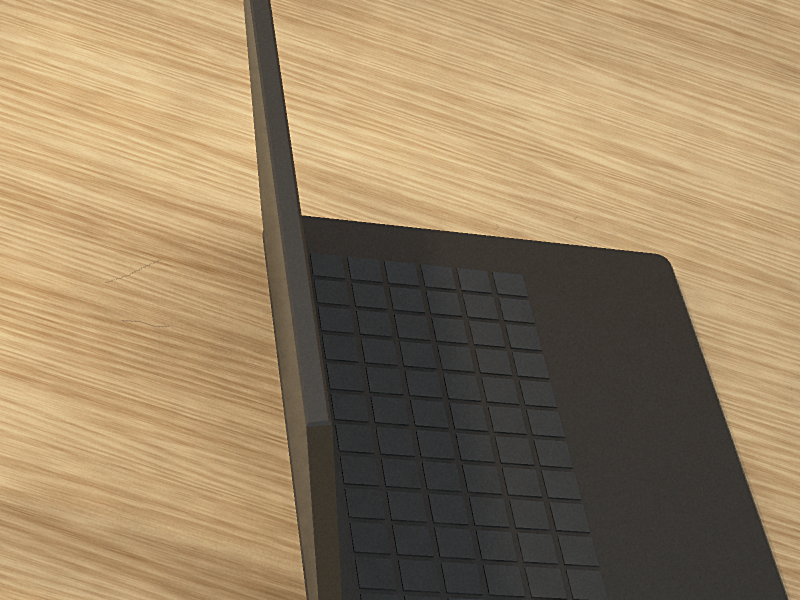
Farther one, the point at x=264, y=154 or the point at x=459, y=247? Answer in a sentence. Between the point at x=264, y=154 and the point at x=459, y=247, the greater distance from the camera belongs to the point at x=459, y=247.
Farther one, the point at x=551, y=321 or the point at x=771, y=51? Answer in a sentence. Between the point at x=551, y=321 and the point at x=771, y=51, the greater distance from the camera belongs to the point at x=771, y=51.
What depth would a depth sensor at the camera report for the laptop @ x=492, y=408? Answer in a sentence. The camera sees the laptop @ x=492, y=408 at a depth of 0.876m.
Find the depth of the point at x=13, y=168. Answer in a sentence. The z-distance from the camera to the point at x=13, y=168 is 0.932m.
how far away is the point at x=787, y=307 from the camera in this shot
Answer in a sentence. The distance between the lens and the point at x=787, y=307 is 1.012m.
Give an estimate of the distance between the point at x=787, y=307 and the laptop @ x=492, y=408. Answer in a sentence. The actual distance between the point at x=787, y=307 and the laptop @ x=492, y=408 is close to 0.220m.
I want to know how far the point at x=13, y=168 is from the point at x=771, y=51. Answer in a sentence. As the crow flies, the point at x=13, y=168 to the point at x=771, y=51 is 0.518m.
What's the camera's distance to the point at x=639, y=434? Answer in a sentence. From the viewpoint of this photo, the point at x=639, y=434 is 0.891m away.
